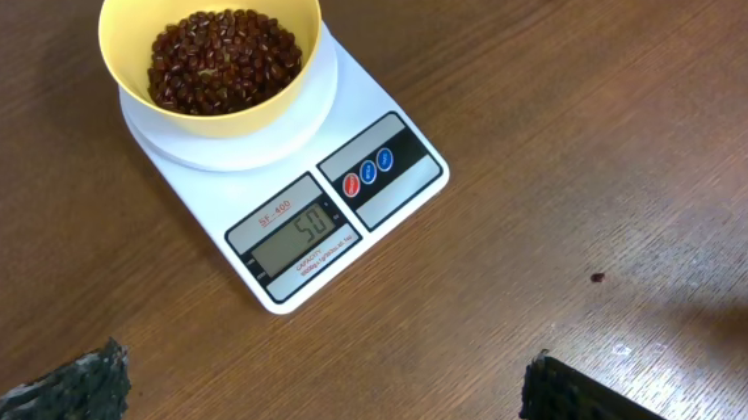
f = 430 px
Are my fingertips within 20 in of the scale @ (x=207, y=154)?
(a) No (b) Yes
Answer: (b)
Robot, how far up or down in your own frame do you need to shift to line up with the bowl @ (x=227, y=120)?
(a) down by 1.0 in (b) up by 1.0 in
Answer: (b)
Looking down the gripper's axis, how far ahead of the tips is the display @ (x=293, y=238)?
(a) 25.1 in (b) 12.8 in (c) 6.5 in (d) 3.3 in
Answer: (c)
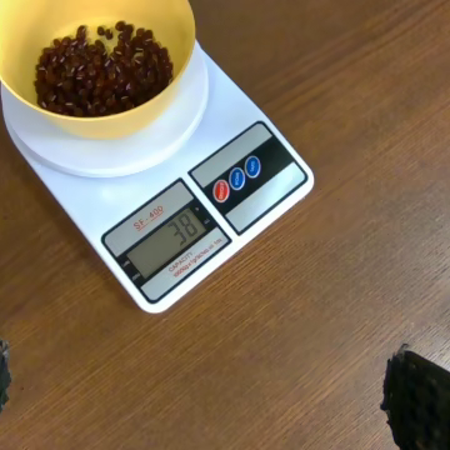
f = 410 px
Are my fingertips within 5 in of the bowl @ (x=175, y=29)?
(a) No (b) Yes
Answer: (a)
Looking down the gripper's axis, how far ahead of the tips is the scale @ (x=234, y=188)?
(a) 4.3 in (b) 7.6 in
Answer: (b)
